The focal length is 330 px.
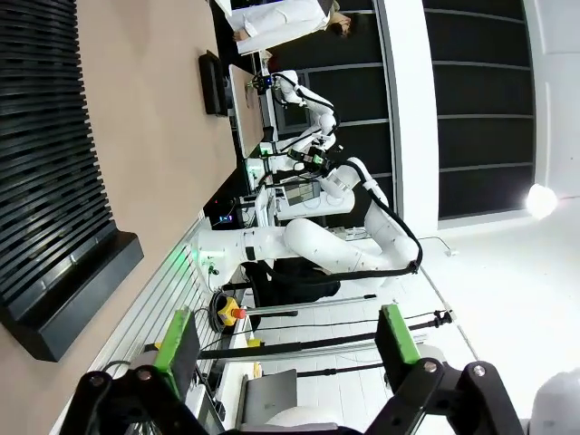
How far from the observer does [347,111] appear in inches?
187.88

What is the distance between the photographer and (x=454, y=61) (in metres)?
4.263

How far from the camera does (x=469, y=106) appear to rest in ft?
14.884

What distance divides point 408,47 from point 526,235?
3.599m

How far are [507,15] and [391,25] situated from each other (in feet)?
7.590

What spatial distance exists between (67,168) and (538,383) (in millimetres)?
3490

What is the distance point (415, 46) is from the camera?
409.1 centimetres

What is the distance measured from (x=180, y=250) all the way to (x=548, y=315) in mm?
3963

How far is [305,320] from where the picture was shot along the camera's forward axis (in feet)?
12.653

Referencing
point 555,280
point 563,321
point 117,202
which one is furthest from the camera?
point 555,280

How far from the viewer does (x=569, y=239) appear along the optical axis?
4.069 meters

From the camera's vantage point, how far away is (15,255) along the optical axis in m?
0.178

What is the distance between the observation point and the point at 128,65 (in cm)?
41.1

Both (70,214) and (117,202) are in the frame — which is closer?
(70,214)

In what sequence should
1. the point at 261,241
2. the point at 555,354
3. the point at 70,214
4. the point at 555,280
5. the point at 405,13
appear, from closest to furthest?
the point at 70,214, the point at 261,241, the point at 555,354, the point at 555,280, the point at 405,13

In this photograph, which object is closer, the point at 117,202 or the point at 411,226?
the point at 117,202

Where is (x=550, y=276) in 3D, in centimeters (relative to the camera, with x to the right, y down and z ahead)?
(357.5, 74.5, 343.6)

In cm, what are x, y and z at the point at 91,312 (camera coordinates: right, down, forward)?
(-16.5, 7.5, 23.3)

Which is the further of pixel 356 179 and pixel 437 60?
pixel 437 60

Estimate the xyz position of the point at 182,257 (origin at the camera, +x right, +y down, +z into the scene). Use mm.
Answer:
(-310, 103, 915)

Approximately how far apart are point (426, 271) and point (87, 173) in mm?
4514

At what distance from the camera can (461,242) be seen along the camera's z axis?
475.3cm

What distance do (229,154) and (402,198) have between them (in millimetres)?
4444
